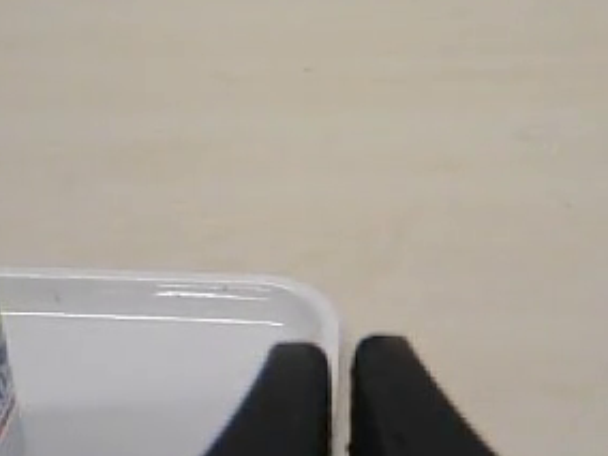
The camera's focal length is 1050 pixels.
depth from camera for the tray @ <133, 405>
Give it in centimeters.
36.8 cm
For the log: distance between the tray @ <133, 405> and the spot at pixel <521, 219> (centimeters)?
18.5 cm
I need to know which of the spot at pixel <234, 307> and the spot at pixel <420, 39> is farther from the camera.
the spot at pixel <420, 39>
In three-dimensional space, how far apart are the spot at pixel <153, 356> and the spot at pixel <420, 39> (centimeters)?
27.9 cm
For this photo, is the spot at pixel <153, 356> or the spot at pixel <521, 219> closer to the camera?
the spot at pixel <153, 356>
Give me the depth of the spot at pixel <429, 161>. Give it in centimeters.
48.8 cm
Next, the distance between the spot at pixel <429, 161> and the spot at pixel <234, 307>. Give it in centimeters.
13.4 cm
